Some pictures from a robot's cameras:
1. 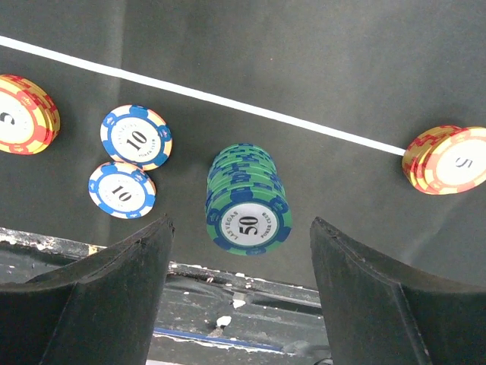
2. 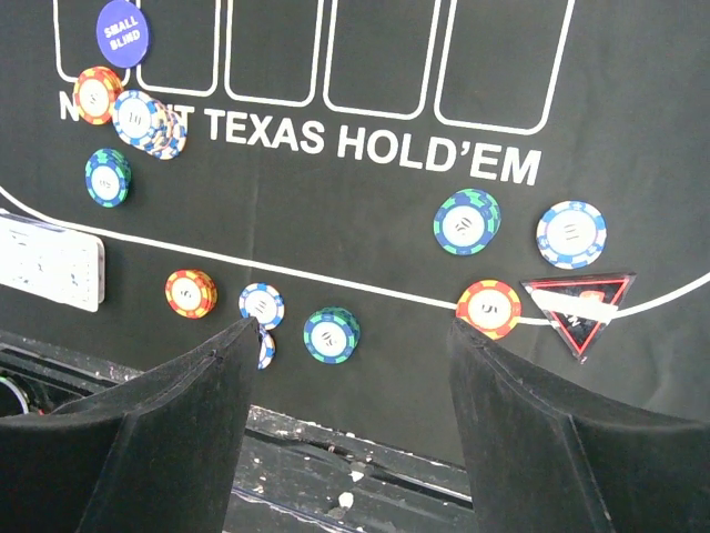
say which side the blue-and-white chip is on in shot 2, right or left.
Right.
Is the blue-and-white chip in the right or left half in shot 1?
Left.
